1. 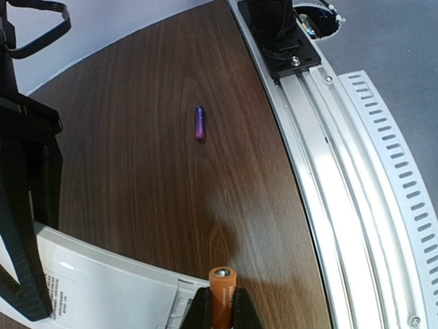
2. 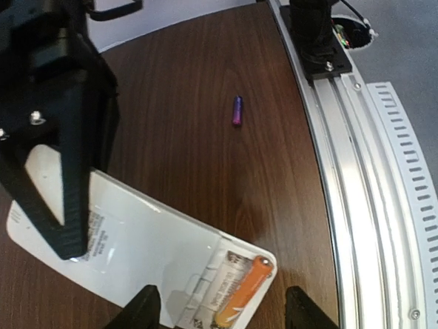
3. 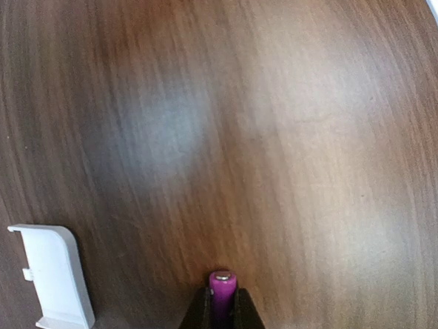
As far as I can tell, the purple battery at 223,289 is 8.6 cm from the camera.
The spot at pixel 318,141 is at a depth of 9.4 cm.
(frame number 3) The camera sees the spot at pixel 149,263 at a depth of 9.6 cm.
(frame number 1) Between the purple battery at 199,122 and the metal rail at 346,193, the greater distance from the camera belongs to the purple battery.
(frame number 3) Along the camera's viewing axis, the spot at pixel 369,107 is 9.4 cm out.
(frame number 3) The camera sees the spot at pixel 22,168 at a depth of 9.5 cm.
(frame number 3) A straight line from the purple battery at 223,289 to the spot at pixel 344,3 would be 13.8 cm long.
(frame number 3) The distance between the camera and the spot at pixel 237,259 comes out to 9.6 cm.
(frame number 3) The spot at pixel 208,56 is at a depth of 9.4 cm.
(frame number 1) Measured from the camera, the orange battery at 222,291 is 8.3 cm away.
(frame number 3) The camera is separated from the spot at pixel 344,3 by 9.2 cm.
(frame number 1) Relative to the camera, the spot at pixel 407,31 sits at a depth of 26.9 cm.
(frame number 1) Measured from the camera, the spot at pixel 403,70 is 24.8 cm away.
